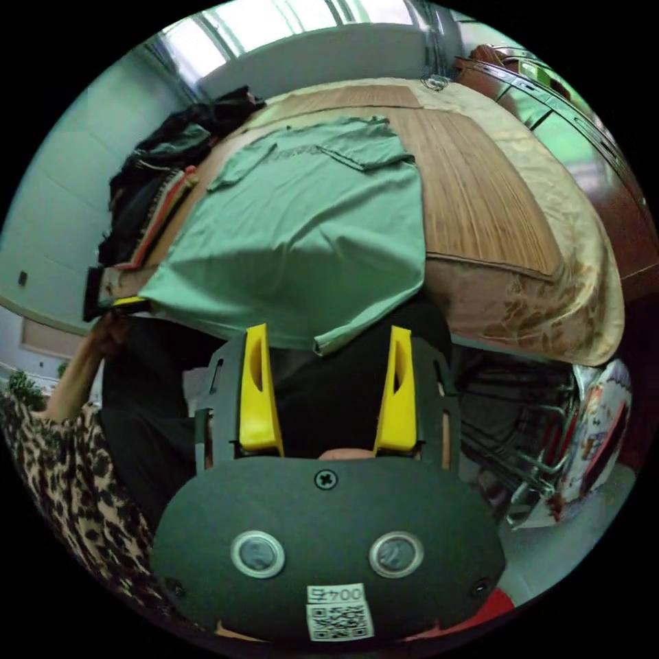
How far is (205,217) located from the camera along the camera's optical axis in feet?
1.230

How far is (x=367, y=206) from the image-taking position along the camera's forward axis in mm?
266

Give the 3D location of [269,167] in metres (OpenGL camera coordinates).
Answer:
(-0.163, 0.437, -0.370)

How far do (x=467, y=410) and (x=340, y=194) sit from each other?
2.475ft

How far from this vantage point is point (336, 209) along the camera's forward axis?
276 mm

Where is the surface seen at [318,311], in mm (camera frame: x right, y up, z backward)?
(-20, 36, -290)

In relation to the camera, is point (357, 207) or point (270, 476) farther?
point (357, 207)

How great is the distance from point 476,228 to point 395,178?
16.9 cm

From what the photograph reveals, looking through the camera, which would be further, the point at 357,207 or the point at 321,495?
the point at 357,207

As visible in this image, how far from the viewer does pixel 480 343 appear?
0.956 feet

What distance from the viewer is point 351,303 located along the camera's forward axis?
272 mm

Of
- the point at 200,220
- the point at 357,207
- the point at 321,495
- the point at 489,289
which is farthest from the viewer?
the point at 200,220

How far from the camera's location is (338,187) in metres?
0.291

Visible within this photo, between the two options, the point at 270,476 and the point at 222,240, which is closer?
the point at 270,476

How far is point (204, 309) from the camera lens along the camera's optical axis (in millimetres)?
314

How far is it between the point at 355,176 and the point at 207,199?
434 millimetres

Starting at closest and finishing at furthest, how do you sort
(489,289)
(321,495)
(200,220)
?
(321,495)
(489,289)
(200,220)

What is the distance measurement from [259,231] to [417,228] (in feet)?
0.870

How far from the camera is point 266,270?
0.971 feet

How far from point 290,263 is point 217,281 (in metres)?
0.163

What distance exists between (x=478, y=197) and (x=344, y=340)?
1.157 ft

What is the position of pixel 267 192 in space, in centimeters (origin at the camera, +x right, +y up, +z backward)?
(-14.0, 30.8, -33.5)

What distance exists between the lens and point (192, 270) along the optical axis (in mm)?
343
